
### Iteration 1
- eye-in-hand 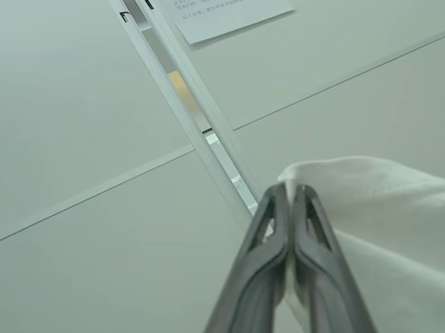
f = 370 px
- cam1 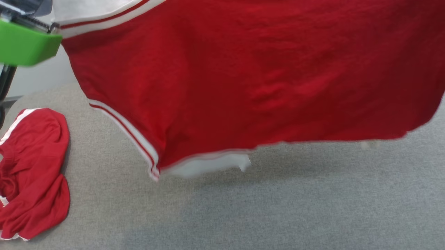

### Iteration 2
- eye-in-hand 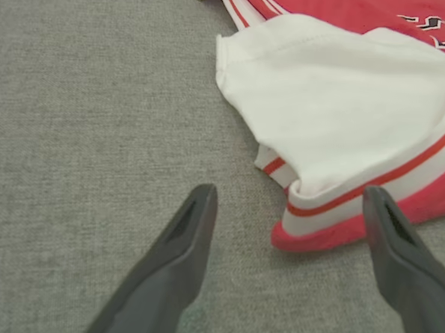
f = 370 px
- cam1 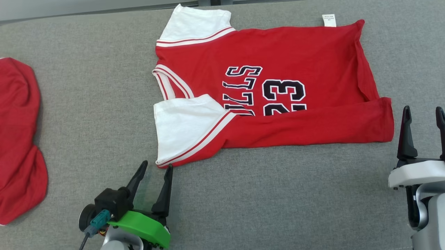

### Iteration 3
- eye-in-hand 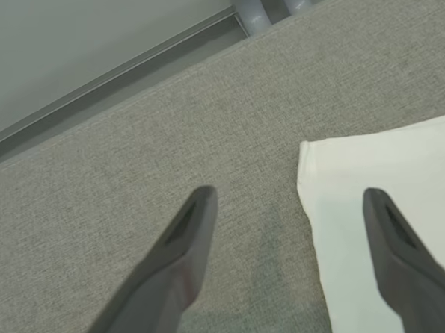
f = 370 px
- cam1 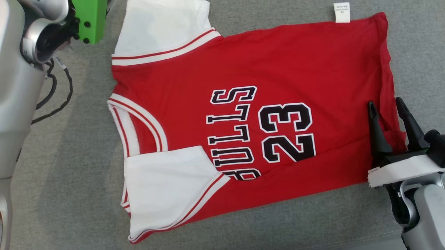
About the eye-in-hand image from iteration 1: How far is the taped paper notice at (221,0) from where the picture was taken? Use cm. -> about 76.6 cm
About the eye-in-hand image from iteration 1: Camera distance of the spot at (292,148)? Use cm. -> about 65.3 cm
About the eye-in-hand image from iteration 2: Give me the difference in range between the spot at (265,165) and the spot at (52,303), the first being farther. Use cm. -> about 3.3 cm
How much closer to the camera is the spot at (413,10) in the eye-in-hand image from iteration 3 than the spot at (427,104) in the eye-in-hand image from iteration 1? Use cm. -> 47.5 cm
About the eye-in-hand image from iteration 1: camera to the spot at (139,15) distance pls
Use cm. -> about 75.0 cm
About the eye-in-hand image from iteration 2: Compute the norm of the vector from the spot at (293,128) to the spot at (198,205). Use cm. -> about 6.6 cm
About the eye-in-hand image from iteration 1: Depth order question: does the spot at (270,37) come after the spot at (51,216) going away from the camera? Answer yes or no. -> yes
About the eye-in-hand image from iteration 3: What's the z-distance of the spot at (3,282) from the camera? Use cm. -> about 22.4 cm
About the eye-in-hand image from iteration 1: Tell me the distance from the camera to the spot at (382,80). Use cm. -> about 71.5 cm
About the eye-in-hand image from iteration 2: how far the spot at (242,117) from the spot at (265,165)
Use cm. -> about 3.3 cm
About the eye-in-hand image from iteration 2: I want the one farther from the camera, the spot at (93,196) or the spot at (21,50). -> the spot at (21,50)
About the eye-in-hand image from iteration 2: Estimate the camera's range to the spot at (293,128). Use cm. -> about 14.8 cm
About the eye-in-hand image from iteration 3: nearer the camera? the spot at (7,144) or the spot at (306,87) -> the spot at (306,87)
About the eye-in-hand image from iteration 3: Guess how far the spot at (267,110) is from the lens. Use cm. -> about 22.3 cm
